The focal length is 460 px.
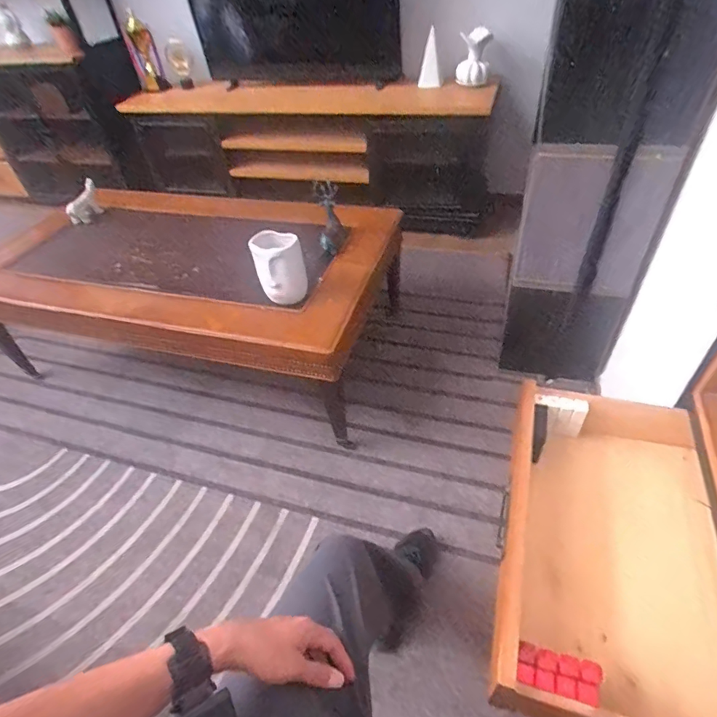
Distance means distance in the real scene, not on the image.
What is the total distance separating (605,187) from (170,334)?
128.1 cm

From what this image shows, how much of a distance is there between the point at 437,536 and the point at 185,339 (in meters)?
0.927

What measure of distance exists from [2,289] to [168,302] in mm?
638

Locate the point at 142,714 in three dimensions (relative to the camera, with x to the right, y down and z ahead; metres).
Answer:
(-0.199, 0.328, 0.424)

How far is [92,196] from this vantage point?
6.091ft

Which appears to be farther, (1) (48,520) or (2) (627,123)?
(1) (48,520)

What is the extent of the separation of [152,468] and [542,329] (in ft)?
4.558

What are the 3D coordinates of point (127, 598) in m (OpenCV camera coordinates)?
(-0.618, 0.644, 1.231)

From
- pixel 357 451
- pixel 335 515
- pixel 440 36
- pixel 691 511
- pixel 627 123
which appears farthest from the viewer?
pixel 440 36

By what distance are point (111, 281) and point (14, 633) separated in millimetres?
1079

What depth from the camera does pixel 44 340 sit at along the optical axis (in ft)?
6.263

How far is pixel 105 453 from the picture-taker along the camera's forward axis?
1.644 meters

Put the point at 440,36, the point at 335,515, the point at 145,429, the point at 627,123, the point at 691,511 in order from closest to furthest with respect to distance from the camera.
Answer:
the point at 691,511 → the point at 627,123 → the point at 335,515 → the point at 145,429 → the point at 440,36

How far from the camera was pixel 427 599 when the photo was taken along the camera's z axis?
1134 millimetres

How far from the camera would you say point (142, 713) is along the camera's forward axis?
423 mm

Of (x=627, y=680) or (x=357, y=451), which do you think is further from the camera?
(x=357, y=451)

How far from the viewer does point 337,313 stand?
4.664 ft

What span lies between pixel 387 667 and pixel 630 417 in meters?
0.784

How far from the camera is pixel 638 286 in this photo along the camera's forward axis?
1.298m

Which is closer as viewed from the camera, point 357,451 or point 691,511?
point 691,511

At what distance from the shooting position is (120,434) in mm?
1736

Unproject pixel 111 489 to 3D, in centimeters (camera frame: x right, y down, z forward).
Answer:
(-80.0, 42.3, 148.9)

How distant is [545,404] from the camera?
0.788m
